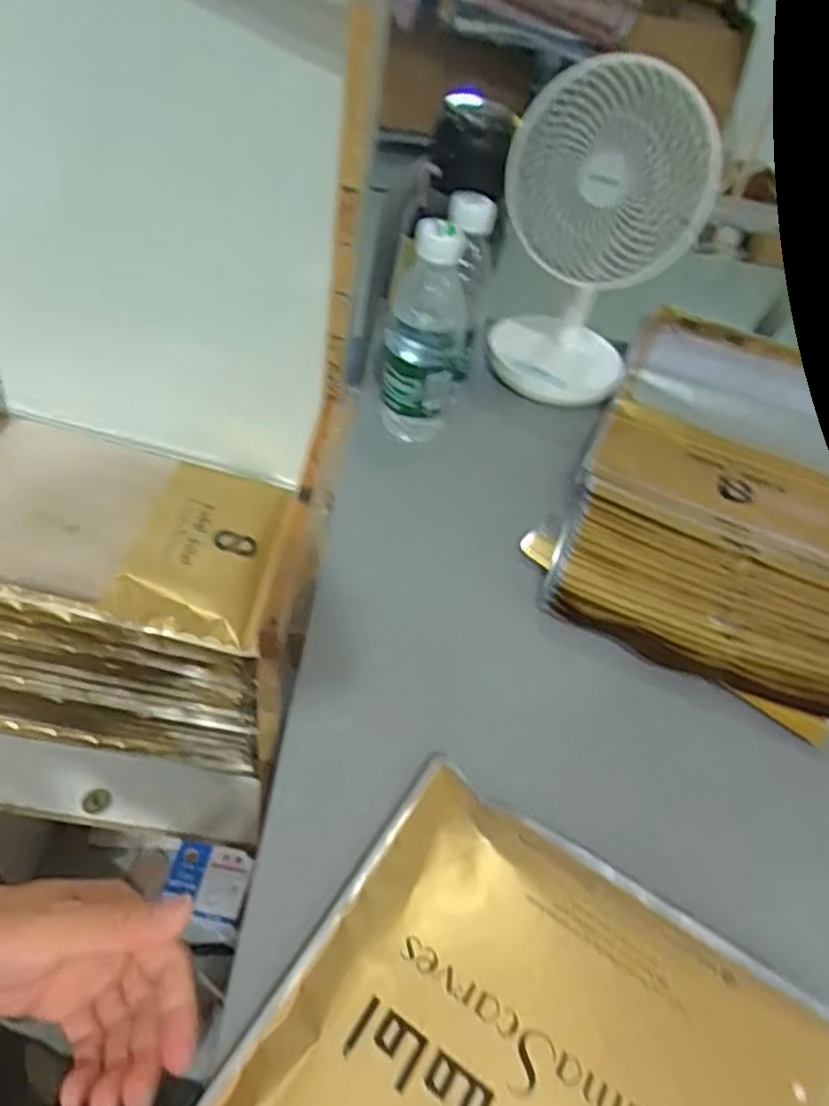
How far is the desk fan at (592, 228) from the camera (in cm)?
62.4
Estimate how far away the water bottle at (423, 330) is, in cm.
57.5
